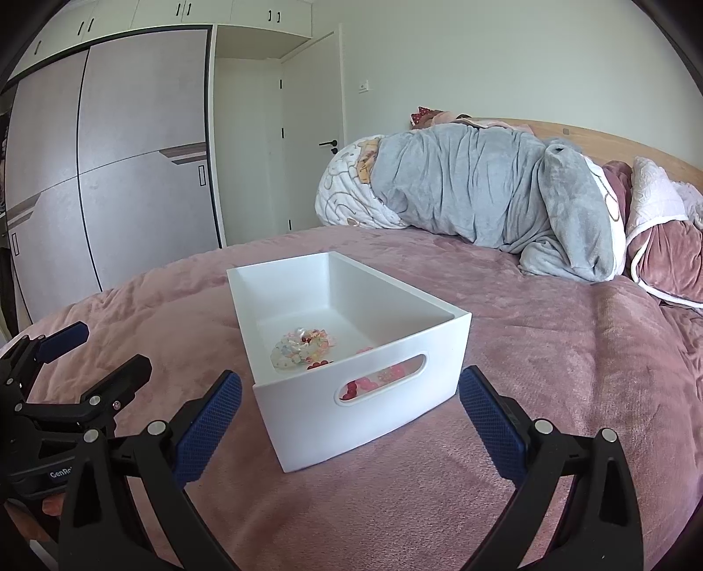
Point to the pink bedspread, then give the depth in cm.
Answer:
(571,352), 25.7 cm

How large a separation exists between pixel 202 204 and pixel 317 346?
1.634 meters

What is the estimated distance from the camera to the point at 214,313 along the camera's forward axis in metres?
0.425

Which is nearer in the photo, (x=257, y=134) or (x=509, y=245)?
(x=509, y=245)

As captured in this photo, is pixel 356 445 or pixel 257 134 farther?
pixel 257 134

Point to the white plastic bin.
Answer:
[352,395]

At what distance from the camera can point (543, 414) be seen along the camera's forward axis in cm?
18.9

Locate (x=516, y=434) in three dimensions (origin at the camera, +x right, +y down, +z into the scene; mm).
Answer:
(49, 42, 61)

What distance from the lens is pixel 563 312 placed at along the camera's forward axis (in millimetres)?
343

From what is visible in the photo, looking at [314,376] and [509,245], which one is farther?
[509,245]

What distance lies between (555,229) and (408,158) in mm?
524

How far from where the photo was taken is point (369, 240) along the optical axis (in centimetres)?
80.9

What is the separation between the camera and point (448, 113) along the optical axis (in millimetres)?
1112

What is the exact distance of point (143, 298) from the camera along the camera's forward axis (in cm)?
43.9

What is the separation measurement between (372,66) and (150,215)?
175.0 centimetres

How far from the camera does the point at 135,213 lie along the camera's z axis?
1204mm

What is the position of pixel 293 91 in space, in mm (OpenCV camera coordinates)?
(-537, -1865, 1956)

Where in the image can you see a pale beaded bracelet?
(301,347)

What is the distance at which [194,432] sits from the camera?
0.216 ft

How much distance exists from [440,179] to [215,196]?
1.467 metres
